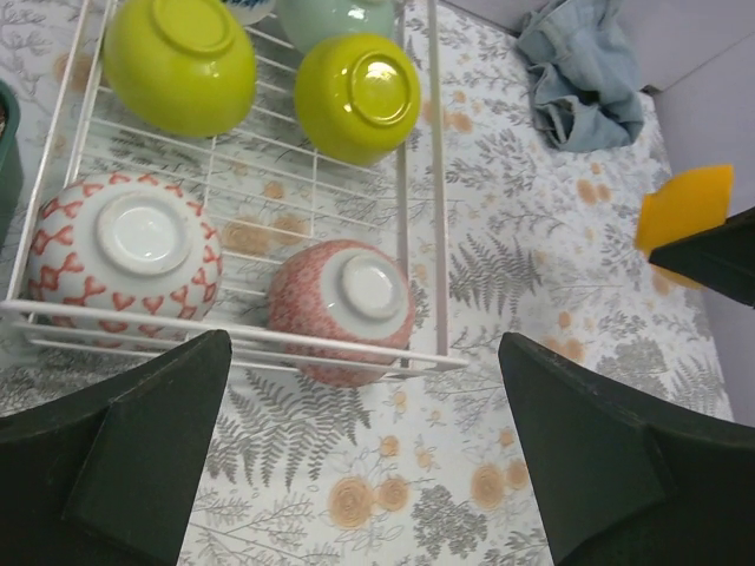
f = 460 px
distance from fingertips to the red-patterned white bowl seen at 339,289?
0.163 metres

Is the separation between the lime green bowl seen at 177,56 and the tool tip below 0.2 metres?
no

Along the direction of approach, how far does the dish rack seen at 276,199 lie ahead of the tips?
0.247 metres

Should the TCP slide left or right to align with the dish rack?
left

